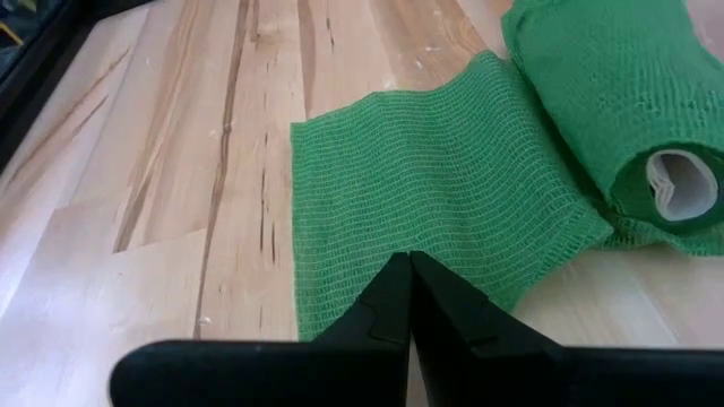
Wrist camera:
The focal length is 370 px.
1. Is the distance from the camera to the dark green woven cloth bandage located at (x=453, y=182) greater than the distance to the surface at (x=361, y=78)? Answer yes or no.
No
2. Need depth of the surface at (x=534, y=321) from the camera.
That's 9.9 cm.
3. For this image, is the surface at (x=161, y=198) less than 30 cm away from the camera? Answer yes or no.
Yes
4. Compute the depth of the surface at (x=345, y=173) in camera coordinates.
That's 14.4 cm.
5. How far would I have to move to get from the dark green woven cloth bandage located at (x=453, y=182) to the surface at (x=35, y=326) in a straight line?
Roughly 16.9 cm in a straight line.
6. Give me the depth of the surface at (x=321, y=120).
Roughly 16.5 cm from the viewpoint.
